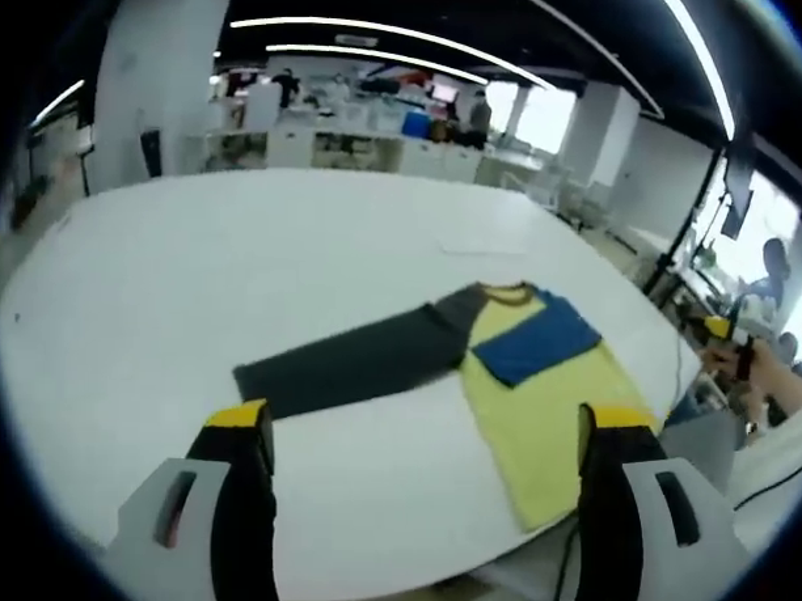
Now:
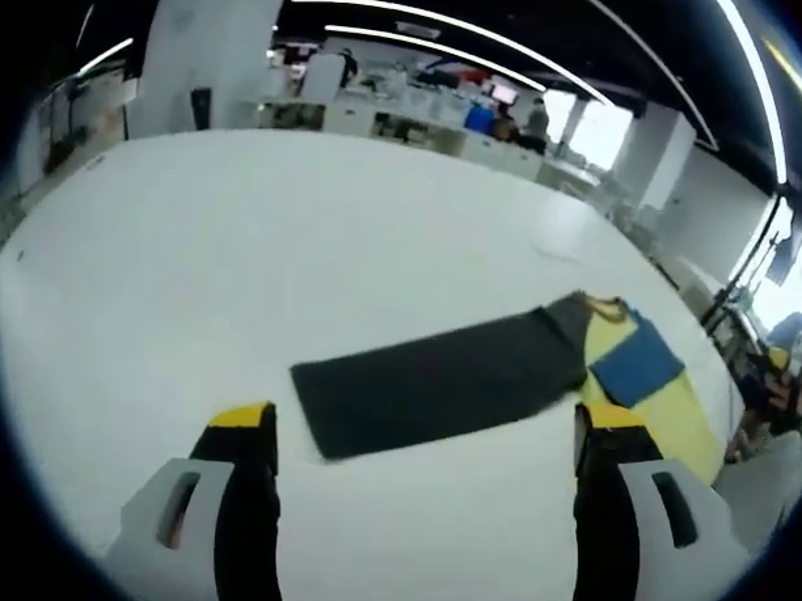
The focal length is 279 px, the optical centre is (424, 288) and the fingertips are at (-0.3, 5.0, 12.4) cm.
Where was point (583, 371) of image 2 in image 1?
[464, 352]
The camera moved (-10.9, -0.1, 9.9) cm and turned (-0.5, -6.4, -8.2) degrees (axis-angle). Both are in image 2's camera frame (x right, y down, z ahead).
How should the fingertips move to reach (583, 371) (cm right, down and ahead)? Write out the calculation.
Same point in image 1: (464, 352)
Lens distortion: too large to triangulate
Estimated depth ≈ 29.1 cm
Right of the camera ≈ 19.6 cm
Down from the camera ≈ 10.2 cm
Offset = (right, down, depth) - fingertips = (19.6, 10.2, 29.1) - (-0.3, 5.0, 12.4) = (19.9, 5.2, 16.7) cm
If I closed now, would that point be between the fingertips? no
